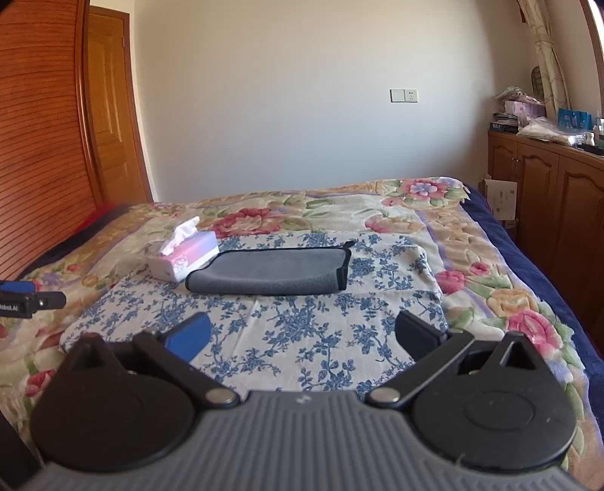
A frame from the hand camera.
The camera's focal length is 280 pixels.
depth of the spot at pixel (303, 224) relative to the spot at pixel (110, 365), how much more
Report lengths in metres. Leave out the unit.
0.787

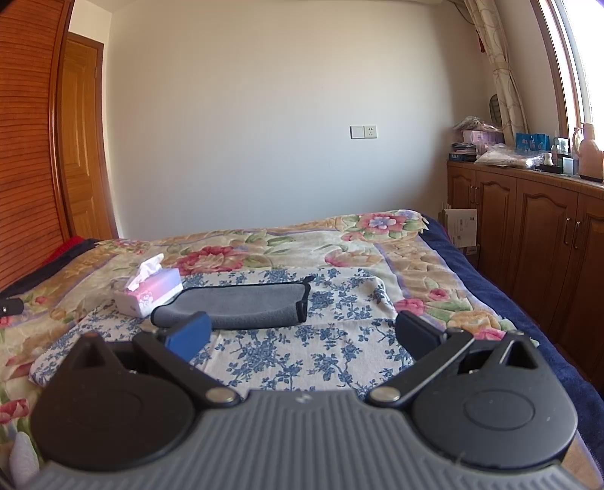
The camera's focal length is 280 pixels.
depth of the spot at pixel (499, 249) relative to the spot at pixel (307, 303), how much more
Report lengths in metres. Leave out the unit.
0.663

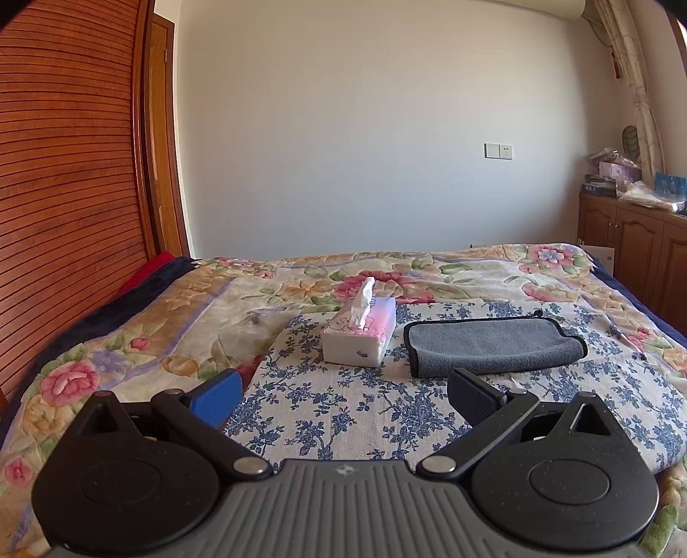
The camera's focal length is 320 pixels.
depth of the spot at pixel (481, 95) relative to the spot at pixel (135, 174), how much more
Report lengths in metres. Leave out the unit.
0.663

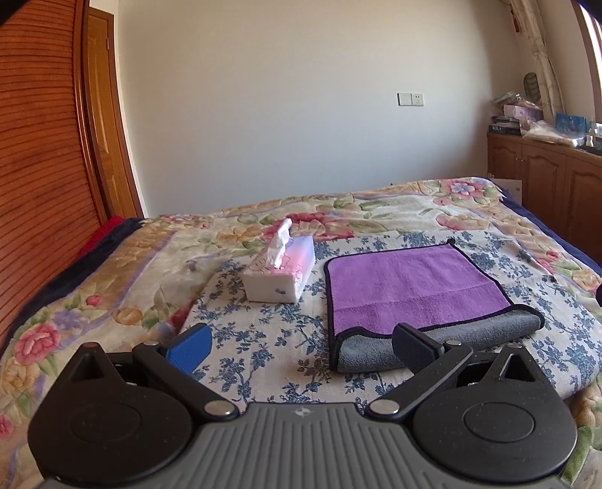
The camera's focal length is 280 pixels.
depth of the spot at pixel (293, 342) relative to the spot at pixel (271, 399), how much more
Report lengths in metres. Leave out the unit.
0.084

